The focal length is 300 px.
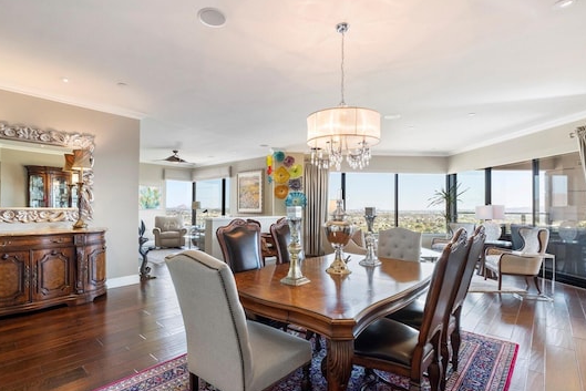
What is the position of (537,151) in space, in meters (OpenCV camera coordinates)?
(4.14, -0.74, 5.50)

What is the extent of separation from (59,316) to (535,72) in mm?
5569

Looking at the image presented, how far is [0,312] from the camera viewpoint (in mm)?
2833

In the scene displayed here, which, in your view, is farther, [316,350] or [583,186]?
[583,186]

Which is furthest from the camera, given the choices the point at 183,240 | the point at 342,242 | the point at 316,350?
the point at 183,240

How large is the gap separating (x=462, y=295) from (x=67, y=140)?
4599 millimetres

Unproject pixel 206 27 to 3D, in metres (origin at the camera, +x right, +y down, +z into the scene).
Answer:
(-0.66, -1.26, 2.27)

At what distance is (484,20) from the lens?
231 centimetres

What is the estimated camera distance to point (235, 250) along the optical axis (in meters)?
2.45

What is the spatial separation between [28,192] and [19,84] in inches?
48.7

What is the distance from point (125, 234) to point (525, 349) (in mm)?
4812

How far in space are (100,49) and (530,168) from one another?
270 inches

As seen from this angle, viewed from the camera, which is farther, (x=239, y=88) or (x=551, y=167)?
(x=551, y=167)

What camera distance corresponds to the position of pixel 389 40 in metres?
2.54

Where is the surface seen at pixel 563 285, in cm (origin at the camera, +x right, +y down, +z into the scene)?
(422, 142, 502)

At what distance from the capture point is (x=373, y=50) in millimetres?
2684

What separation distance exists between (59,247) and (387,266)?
141 inches

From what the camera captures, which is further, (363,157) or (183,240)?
(183,240)

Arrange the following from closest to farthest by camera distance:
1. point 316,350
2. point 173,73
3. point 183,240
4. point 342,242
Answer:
point 342,242, point 316,350, point 173,73, point 183,240

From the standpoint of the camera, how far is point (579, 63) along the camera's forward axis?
10.1 feet

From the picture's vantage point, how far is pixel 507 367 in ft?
7.84

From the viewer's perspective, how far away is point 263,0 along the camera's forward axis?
201 cm

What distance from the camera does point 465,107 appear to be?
4.35 meters
